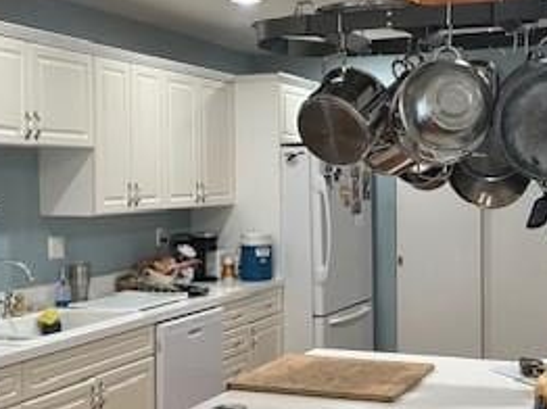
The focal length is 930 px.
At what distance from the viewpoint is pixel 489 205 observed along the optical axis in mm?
2774

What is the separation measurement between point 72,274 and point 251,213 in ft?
4.15

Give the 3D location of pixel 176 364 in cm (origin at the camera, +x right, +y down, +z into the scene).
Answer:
(-46, 77, 455)

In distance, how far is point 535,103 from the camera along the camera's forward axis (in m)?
2.33

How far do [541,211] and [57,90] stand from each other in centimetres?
244

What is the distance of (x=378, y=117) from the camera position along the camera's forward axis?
8.64 ft

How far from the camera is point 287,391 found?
2675mm

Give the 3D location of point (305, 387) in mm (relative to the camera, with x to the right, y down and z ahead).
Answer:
(96, 528, 2683)

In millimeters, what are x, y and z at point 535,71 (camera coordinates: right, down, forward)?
(668, -339, 2316)

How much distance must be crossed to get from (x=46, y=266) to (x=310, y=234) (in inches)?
62.7

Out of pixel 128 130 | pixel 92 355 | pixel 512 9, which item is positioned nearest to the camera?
pixel 512 9

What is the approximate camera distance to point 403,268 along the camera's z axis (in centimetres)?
641

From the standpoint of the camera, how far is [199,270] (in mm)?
5547

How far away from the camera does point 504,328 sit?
242 inches

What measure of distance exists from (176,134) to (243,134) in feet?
2.04

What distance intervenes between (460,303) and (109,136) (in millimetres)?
2833

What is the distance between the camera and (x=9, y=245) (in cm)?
443

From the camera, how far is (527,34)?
2523 millimetres

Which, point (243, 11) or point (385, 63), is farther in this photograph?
point (385, 63)

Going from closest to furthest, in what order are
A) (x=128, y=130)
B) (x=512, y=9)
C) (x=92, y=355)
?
(x=512, y=9) → (x=92, y=355) → (x=128, y=130)

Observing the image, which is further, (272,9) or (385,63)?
(385,63)

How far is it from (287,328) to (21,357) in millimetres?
2319

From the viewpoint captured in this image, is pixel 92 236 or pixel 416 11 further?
pixel 92 236
